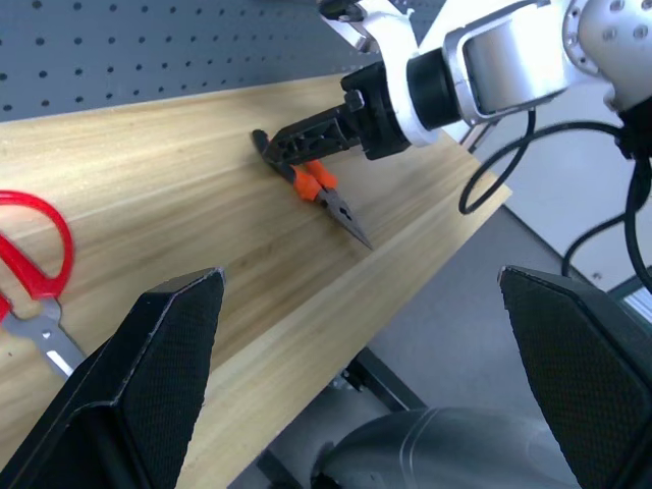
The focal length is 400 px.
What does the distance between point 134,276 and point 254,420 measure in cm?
12.1

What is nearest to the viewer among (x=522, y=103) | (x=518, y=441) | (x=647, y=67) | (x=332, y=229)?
(x=647, y=67)

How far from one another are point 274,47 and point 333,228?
8.57 inches

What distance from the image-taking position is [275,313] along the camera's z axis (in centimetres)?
29.5

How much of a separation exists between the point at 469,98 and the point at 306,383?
0.213 meters

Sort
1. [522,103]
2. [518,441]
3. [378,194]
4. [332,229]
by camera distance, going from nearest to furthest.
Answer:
[522,103]
[518,441]
[332,229]
[378,194]

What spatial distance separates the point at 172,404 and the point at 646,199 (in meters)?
0.257

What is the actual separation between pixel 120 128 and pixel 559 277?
347 mm

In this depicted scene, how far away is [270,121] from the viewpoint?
42.9 cm

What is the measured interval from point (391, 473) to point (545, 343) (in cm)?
34.0

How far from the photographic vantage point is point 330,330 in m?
0.308

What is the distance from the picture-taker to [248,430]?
241 mm

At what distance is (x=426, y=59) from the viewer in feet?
0.829

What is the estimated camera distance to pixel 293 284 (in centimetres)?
31.8

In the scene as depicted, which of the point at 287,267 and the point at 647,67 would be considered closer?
the point at 647,67

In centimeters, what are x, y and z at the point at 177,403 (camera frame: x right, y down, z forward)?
(-2.7, 3.0, 7.6)

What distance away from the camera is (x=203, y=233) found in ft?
1.015

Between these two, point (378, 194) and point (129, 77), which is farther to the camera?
point (378, 194)

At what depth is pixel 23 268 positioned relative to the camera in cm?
23.6

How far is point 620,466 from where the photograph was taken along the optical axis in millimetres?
63

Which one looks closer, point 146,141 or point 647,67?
point 647,67

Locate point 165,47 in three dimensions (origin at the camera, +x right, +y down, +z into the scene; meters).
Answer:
(-0.134, -0.170, 0.340)

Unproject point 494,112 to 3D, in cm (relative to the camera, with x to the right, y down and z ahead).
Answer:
(10.6, -8.3, 24.5)
